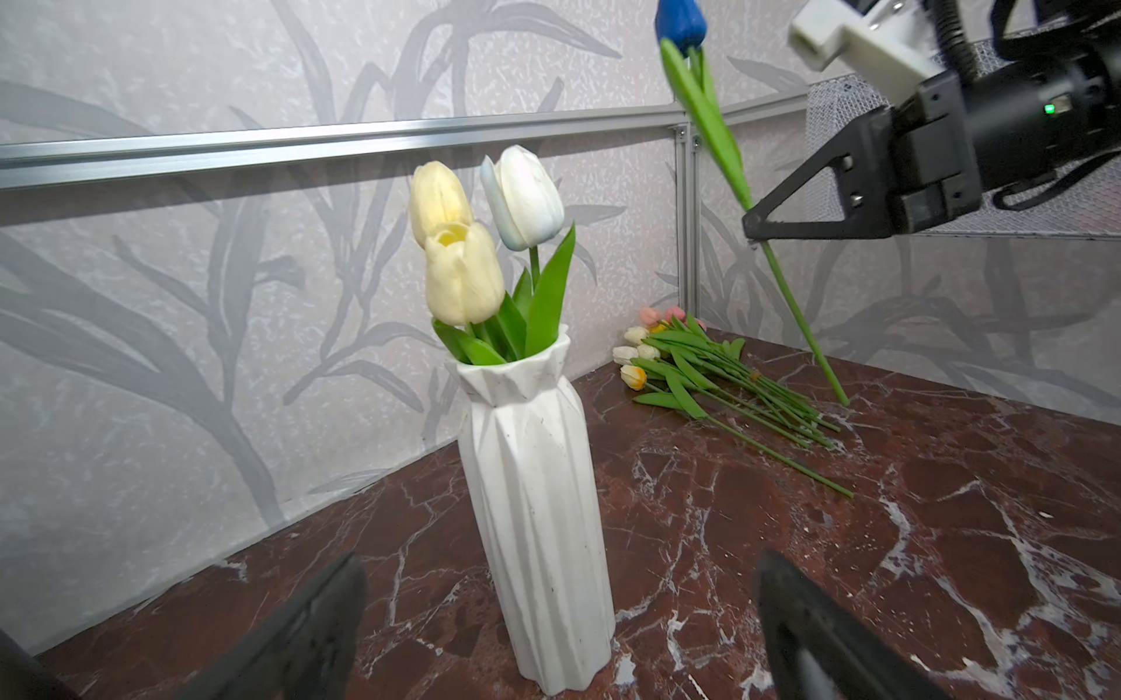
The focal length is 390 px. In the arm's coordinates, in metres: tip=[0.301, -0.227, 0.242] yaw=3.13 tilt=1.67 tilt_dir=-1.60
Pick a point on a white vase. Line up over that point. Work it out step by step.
White vase: pixel (523, 436)
Where the gripper would land: below the picture
Offset right in the picture ≈ -0.021 m
Offset up in the picture ≈ 0.109 m
Picture right, in the arm's axes = (cos(yaw), sin(yaw)) = (cos(3.13), sin(3.13)) = (-1.000, 0.012)
Picture up, in the arm's axes = (-sin(yaw), cos(yaw)) = (-0.012, -1.000)
Move = offset right · picture right + offset up · picture up = -0.021 · (-1.000, 0.012) + 0.109 · (-0.012, -1.000) = (0.020, -0.109) m
Target = tip + move = (0.301, -0.227) + (0.020, -0.109) = (0.321, -0.336) m
Length of the move = √(0.020² + (-0.109)²) = 0.111 m
Lined up already (within 0.02 m)? 0.111 ≥ 0.02, so no
